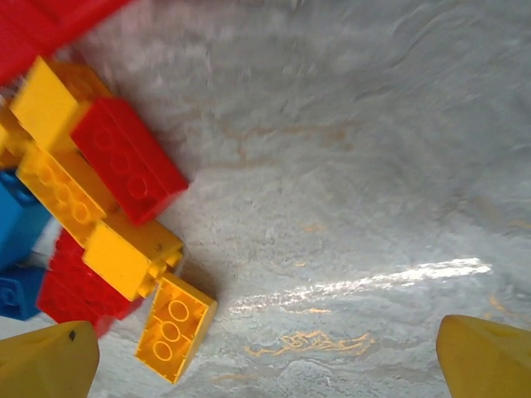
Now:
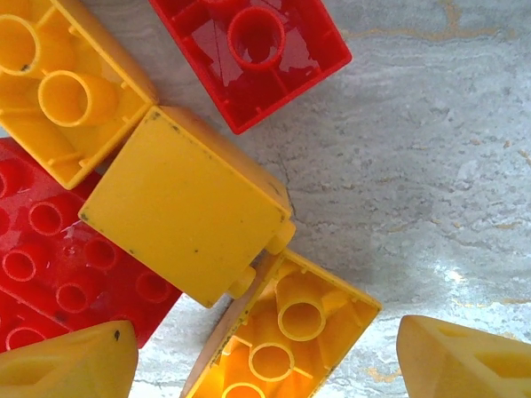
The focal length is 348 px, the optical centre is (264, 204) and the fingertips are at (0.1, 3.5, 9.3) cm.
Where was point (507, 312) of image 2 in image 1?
[315, 317]
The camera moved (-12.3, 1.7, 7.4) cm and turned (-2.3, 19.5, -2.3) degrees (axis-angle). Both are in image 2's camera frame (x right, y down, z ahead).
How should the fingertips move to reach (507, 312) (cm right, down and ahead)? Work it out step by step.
Same point in image 1: (315, 317)
Lens distortion: small
With the camera's turn undone = (315, 317) rotated by (2.3, -19.5, 2.3) degrees = (191, 302)
Shift in x = 191 - 507 = -316 px
Pixels from centre = 191 - 264 = -73 px
Depth = (focal length × move right - pixels from centre × move ahead) / shift = (348 × (-12.3) - (-73) × 7.4) / (-316) = (-4280.4 - (-540.2)) / (-316) = -3740.2 / (-316) = 11.8 cm
Right of the camera ≈ 8.4 cm
Down from the camera ≈ 3.7 cm
From the fingertips = (right, down, depth) - fingertips = (8.4, 3.7, 11.8) - (0.1, 3.5, 9.3) = (8.3, 0.2, 2.5) cm
Between the fingers? no
